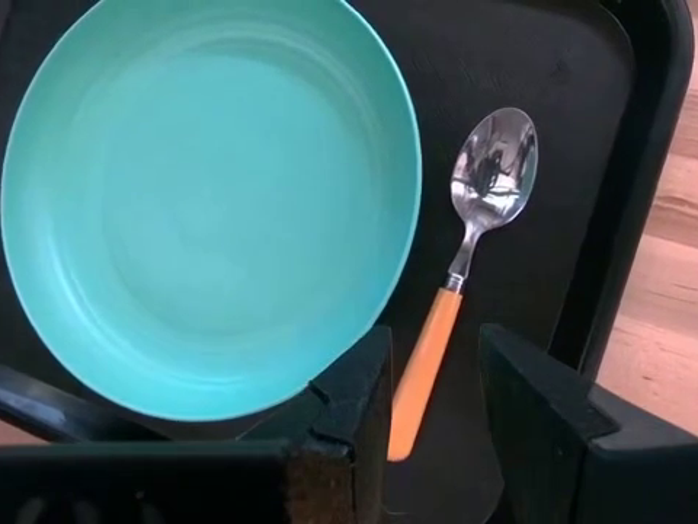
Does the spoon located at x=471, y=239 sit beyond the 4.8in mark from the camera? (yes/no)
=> Yes.
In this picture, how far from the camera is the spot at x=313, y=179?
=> Roughly 11.0in.
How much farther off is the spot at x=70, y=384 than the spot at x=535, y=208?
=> Roughly 2.9in.
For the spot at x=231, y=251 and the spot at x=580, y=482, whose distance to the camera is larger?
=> The spot at x=231, y=251.
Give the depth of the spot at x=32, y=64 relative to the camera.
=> Roughly 13.7in.
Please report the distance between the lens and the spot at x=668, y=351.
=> Roughly 8.9in.
